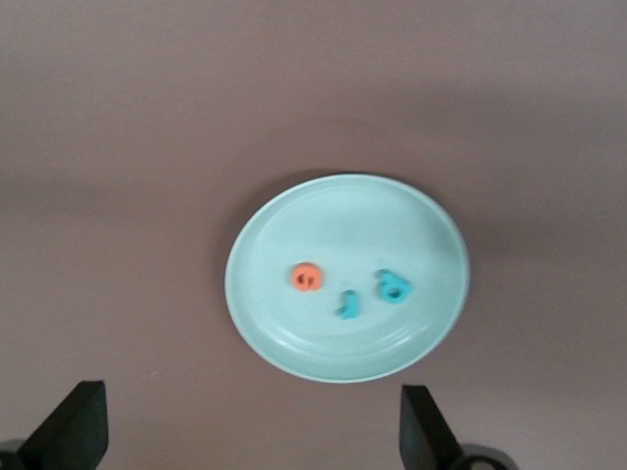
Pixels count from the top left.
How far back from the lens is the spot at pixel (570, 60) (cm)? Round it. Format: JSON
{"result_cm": 37}
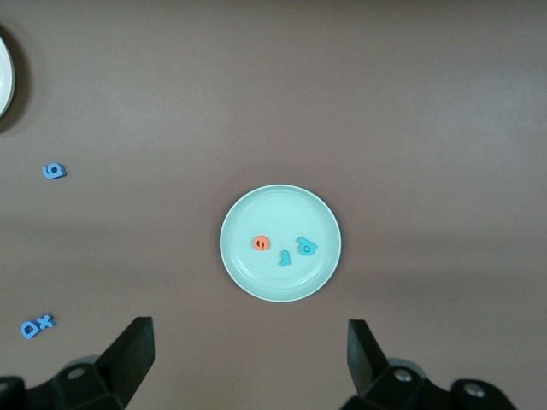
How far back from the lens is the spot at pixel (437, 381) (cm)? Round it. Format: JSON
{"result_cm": 58}
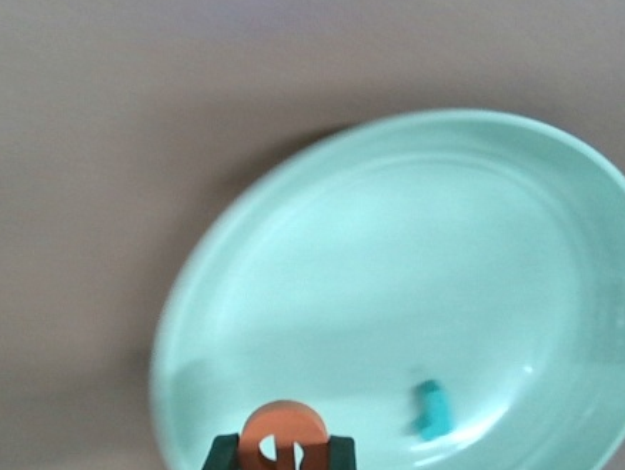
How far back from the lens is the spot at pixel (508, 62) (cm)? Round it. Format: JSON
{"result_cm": 20}
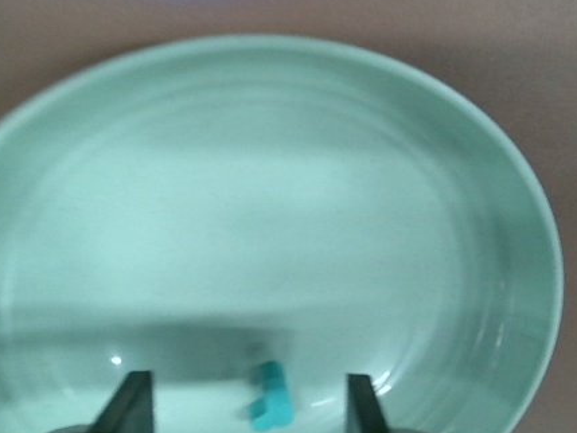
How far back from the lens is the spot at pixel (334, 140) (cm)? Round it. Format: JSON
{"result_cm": 16}
